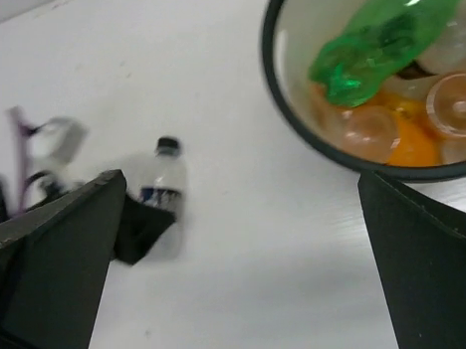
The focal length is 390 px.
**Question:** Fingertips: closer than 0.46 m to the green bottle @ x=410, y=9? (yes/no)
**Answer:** yes

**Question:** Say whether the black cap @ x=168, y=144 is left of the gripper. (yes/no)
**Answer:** yes

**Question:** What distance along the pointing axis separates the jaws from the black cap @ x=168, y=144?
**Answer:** 0.248 m forward.

